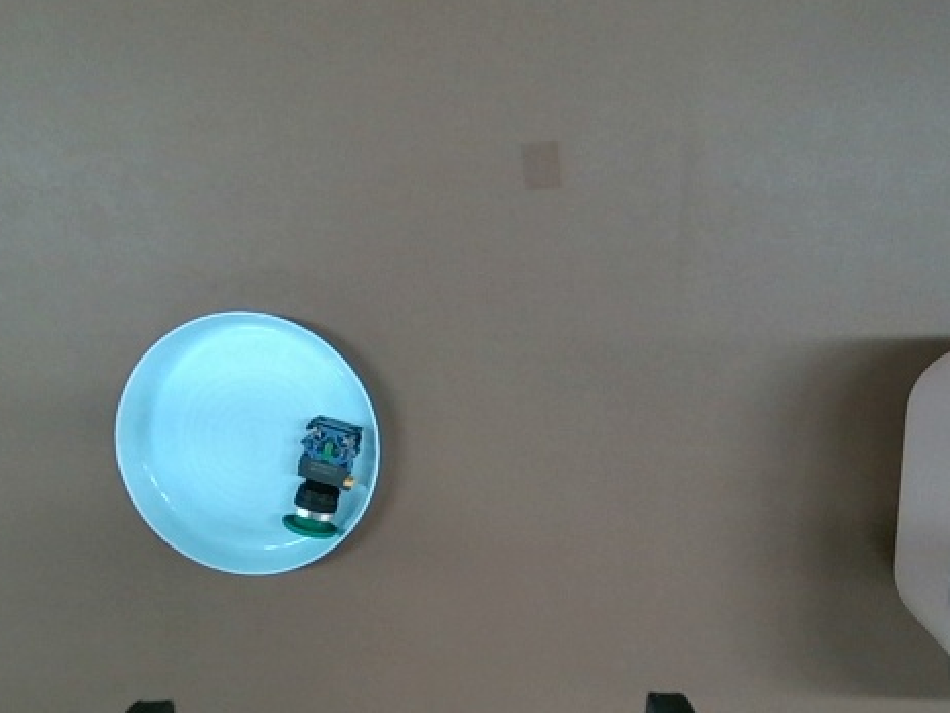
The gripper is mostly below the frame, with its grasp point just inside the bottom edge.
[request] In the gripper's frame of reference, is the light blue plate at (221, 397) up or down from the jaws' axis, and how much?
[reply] Up: 38 millimetres.
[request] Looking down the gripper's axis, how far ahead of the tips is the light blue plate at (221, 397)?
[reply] 395 millimetres.
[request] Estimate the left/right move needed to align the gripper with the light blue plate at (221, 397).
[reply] Left: 162 millimetres.
